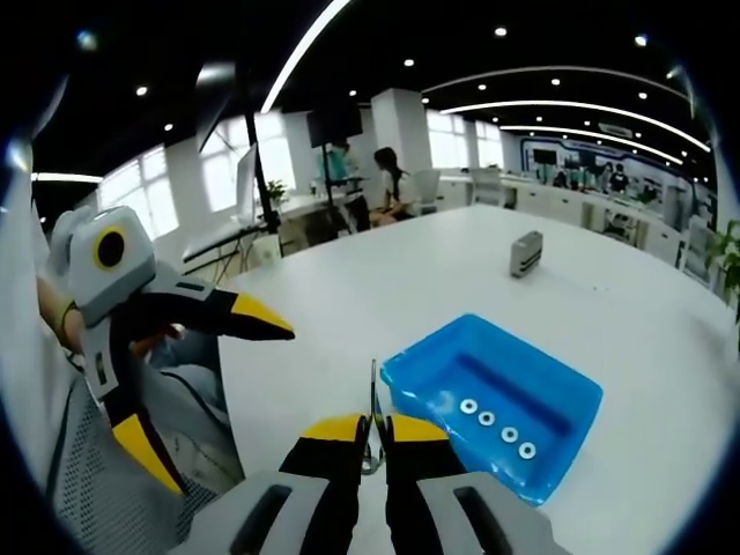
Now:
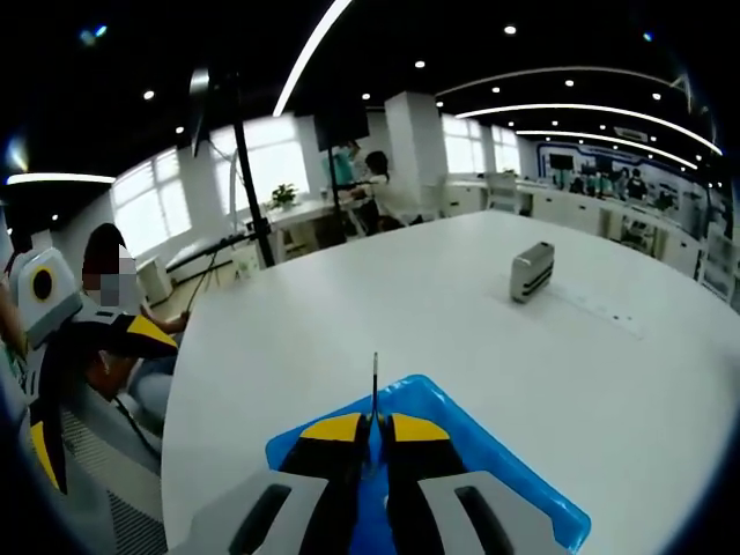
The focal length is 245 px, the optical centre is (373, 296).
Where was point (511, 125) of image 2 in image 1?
[495, 121]
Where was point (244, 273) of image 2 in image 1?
[268, 260]
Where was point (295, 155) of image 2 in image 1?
[282, 152]
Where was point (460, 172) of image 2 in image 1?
[445, 167]
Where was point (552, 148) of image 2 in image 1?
[535, 143]
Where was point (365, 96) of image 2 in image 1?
[352, 93]
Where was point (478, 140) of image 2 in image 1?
[462, 135]
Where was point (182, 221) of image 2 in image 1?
[169, 220]
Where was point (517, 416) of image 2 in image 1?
hidden
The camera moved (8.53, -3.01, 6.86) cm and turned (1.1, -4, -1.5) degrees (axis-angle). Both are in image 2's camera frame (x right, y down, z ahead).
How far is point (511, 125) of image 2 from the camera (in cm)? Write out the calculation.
Match in image 1: (495, 121)
Lens distortion: too large to triangulate
Estimated depth ≈ 450.7 cm
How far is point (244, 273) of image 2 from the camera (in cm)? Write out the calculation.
Match in image 1: (268, 260)
Lens distortion: too large to triangulate
Estimated depth ≈ 53.6 cm
